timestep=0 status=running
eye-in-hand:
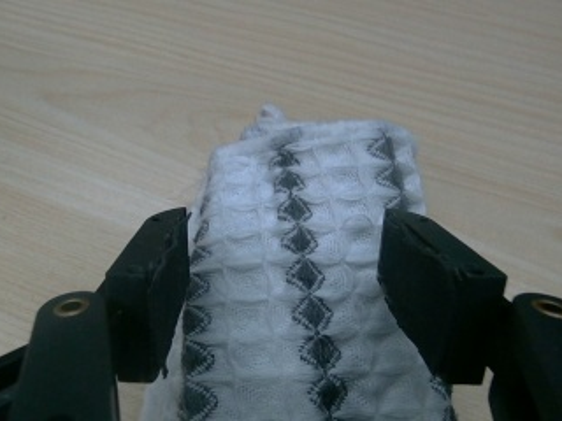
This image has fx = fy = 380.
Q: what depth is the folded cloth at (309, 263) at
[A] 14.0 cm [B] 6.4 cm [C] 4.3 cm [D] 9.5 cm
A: [D]
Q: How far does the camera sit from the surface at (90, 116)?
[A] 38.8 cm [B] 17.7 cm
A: [B]
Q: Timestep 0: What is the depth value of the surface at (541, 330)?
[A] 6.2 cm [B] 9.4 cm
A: [A]
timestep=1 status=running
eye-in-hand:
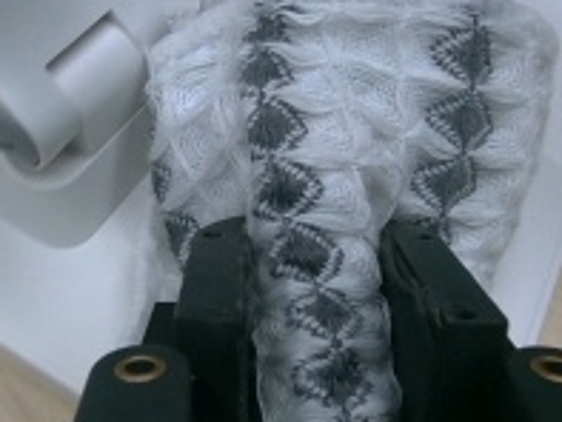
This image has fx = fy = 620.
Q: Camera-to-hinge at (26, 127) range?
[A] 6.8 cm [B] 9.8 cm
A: [B]
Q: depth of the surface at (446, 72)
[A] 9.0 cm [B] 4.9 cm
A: [A]
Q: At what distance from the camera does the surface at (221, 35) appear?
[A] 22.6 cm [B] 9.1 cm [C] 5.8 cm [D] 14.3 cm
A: [B]
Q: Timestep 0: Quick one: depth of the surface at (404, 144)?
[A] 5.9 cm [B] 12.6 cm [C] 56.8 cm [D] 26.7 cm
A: [B]
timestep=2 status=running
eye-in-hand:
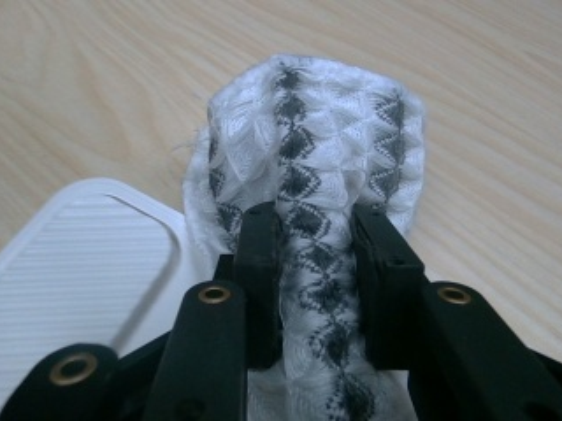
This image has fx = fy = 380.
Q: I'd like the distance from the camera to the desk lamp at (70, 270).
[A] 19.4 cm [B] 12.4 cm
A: [B]
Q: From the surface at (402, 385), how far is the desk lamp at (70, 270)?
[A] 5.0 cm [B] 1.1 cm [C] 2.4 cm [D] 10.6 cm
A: [D]
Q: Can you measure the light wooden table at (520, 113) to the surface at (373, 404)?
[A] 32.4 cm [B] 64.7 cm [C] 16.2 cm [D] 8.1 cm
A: [C]
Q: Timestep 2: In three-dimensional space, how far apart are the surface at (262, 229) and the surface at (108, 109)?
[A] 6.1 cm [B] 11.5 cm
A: [B]
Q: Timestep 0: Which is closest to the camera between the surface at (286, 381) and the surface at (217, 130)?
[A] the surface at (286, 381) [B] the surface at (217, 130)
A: [A]
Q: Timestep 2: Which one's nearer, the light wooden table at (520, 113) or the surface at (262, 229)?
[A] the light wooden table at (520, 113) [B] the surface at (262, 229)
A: [B]
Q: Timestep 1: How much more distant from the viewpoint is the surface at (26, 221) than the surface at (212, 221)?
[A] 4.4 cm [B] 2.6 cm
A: [B]
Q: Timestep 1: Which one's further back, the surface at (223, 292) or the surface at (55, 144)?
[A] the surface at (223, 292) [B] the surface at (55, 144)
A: [B]
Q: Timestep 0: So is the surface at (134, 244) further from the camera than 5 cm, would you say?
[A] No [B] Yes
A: [B]
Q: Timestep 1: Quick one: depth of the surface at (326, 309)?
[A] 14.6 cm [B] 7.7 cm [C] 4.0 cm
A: [B]
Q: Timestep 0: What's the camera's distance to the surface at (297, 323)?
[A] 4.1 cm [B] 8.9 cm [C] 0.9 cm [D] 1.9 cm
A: [B]
